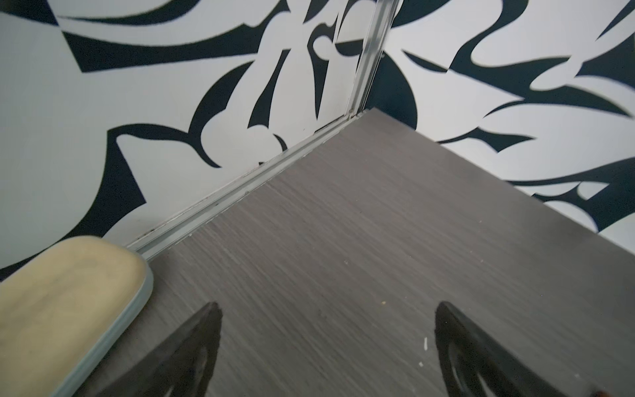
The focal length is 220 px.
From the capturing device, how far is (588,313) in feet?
0.902

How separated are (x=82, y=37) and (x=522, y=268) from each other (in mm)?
503

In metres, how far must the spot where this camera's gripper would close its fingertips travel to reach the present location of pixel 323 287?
0.137

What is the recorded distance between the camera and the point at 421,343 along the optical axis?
209mm

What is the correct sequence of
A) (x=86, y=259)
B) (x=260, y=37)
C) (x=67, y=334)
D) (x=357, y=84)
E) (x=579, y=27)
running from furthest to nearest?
(x=357, y=84) > (x=579, y=27) > (x=260, y=37) > (x=86, y=259) > (x=67, y=334)

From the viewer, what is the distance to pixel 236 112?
29.4 cm

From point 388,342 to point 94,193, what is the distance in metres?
0.301

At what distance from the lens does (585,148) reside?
0.384 metres

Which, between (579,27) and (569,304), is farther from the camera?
(579,27)

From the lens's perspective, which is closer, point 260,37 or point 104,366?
point 104,366

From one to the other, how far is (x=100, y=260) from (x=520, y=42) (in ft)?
1.969

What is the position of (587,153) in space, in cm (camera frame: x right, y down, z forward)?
(45.7, -5.8, 38.4)

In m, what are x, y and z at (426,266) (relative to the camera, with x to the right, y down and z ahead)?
(0.122, 0.087, 0.268)

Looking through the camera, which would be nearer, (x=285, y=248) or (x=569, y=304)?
(x=285, y=248)

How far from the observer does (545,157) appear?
1.373 feet

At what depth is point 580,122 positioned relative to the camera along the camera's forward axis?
1.225 feet

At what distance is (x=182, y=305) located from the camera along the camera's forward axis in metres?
0.188

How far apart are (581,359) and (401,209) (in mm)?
232

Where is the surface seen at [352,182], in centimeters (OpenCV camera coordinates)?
(4.2, -1.1, 34.2)

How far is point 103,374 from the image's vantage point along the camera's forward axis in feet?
0.499

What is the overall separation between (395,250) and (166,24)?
0.313 metres

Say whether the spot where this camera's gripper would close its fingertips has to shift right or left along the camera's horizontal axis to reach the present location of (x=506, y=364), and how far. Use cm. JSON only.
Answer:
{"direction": "right", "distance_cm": 5.2}

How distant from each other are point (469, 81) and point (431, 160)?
16.3 cm

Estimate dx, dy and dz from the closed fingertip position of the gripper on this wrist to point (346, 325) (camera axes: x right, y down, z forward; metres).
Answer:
(0.021, 0.067, 0.112)

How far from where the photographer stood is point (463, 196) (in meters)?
0.378

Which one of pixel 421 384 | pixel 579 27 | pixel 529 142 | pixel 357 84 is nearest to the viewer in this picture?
pixel 421 384

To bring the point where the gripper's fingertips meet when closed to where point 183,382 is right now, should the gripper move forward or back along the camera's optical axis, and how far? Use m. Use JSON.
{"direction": "back", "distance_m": 0.017}
